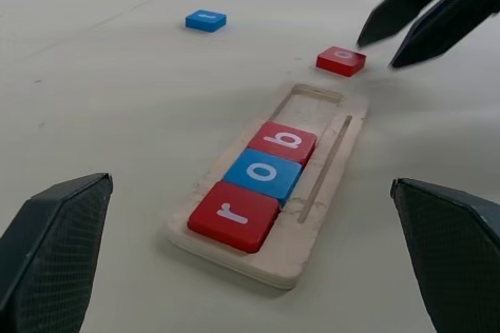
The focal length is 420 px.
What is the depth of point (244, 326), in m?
0.157
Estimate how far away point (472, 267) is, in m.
0.073
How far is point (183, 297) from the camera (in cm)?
16.7
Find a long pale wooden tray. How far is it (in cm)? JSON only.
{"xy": [281, 259], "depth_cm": 17.0}
